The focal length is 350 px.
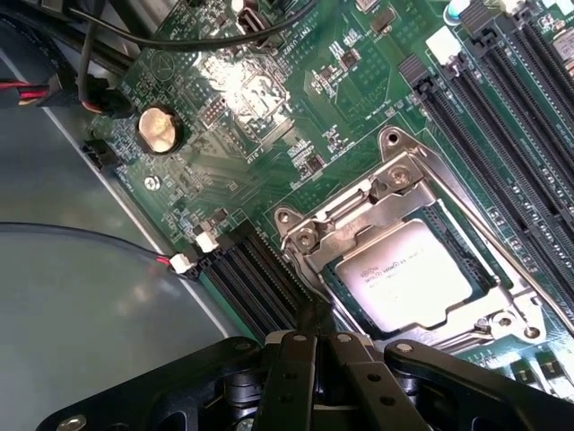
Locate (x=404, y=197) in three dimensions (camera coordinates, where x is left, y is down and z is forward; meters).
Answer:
(-0.044, -0.008, 0.131)

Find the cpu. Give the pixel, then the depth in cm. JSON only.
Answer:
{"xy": [404, 275], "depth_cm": 14.1}

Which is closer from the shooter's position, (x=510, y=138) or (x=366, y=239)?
(x=510, y=138)

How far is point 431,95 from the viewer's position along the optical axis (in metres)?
0.12

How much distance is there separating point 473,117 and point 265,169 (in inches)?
3.22

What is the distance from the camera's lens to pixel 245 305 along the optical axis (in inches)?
6.99

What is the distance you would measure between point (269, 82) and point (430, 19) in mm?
61

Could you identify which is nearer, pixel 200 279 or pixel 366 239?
pixel 366 239

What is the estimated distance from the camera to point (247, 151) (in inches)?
6.09

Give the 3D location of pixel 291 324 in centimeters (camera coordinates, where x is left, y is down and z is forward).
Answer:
(-0.3, 5.2, 17.4)

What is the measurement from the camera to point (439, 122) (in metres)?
0.12

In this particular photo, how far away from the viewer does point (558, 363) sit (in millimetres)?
140

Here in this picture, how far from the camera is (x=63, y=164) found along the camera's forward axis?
0.543 feet

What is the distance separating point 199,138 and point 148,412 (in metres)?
0.12

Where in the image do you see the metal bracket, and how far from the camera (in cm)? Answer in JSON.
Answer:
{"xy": [360, 216], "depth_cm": 14.0}

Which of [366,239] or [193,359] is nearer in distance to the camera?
[193,359]

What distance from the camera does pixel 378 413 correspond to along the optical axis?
0.07m

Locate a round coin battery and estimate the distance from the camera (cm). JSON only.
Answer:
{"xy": [159, 129], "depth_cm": 16.0}

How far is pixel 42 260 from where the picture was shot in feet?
0.45

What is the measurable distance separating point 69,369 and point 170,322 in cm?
4.8
